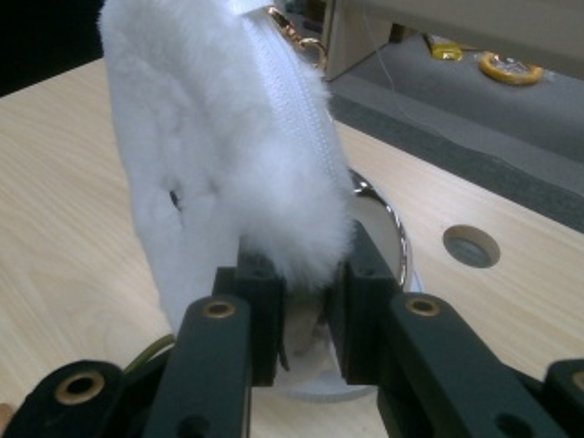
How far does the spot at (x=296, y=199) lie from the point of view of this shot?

8.7 cm

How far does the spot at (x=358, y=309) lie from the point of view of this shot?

8.0 cm

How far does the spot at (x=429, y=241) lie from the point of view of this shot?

36.0 cm

